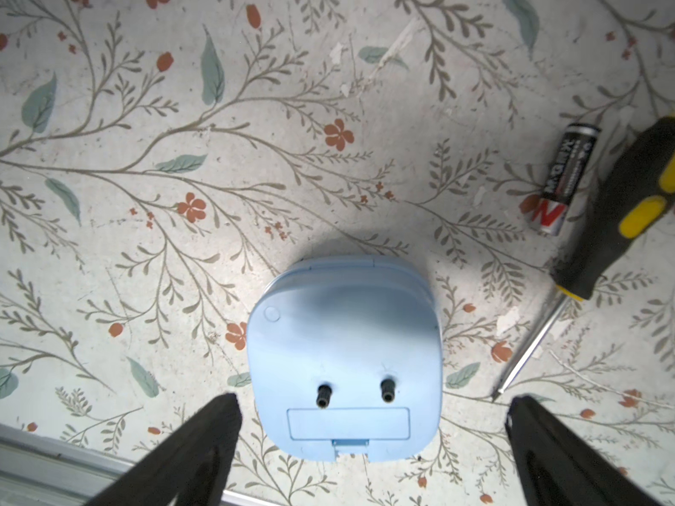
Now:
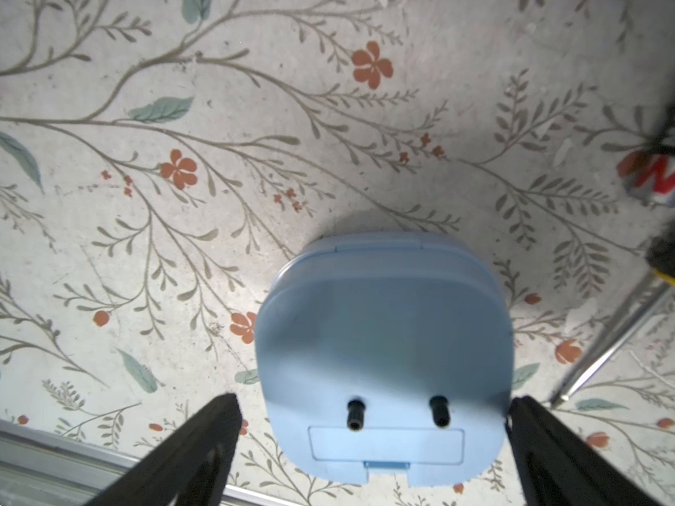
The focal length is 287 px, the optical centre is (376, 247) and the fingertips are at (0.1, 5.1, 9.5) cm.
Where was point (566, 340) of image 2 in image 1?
[498, 342]
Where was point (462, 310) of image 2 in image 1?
[400, 311]
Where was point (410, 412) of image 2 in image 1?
[366, 394]
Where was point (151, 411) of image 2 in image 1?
[151, 415]
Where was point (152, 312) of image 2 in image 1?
[160, 324]
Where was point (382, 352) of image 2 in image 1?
[342, 345]
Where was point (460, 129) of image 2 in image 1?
[404, 179]
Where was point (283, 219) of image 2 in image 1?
[272, 245]
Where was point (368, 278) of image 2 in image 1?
[331, 288]
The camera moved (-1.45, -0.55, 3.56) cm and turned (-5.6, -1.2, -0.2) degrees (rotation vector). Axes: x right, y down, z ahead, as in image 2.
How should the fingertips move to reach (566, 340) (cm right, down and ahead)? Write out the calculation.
In image 1: (498, 342)
Lens distortion: small
Without the rotation = (498, 342) rotated by (5.6, 1.2, 0.2) degrees = (501, 313)
Parallax in x = 501 - 566 = -65 px
Pixels from centre = 501 - 376 = 125 px
Depth = (focal length * move right - pixels from centre * move ahead) / parallax = (287 * (-1.45) - 125 * 3.56) / (-65) = (-416.15 - 445) / (-65) = -861.15 / (-65) = 13.2 cm
Right of the camera: about 8.8 cm
Down from the camera: about 4.0 cm
Offset = (right, down, depth) - fingertips = (8.8, 4.0, 13.2) - (0.1, 5.1, 9.5) = (8.7, -1.1, 3.7) cm
Between the fingers? no
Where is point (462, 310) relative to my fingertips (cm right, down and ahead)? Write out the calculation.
In image 1: (400, 311)
Lens distortion: small
Without the rotation = (400, 311) rotated by (5.6, 1.2, 0.2) degrees = (405, 282)
Parallax in x = 405 - 462 = -57 px
Pixels from centre = 405 - 376 = 29 px
Depth = (focal length * move right - pixels from centre * move ahead) / parallax = (287 * (-1.45) - 29 * 3.56) / (-57) = (-416.15 - 103.24) / (-57) = -519.39 / (-57) = 9.1 cm
Right of the camera = (x - centre x) * depth / focal length = (462 - 376) * 9.1 / 287 = 2.7 cm
Down from the camera = (y - centre y) * depth / focal length = (310 - 247) * 9.1 / 287 = 2.0 cm
Offset = (right, down, depth) - fingertips = (2.7, 2.0, 9.1) - (0.1, 5.1, 9.5) = (2.6, -3.1, -0.4) cm
Between the fingers? no
